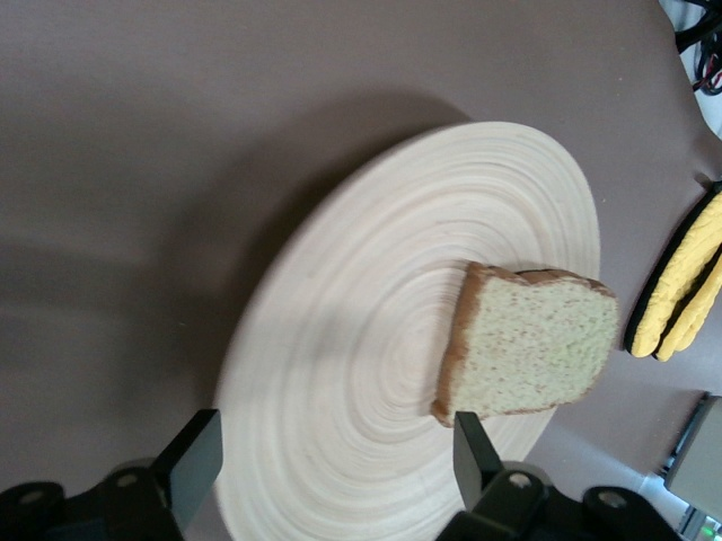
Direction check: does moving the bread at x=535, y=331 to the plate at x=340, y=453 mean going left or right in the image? Left.
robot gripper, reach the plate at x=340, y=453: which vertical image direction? Down.
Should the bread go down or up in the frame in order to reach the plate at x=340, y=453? Down.
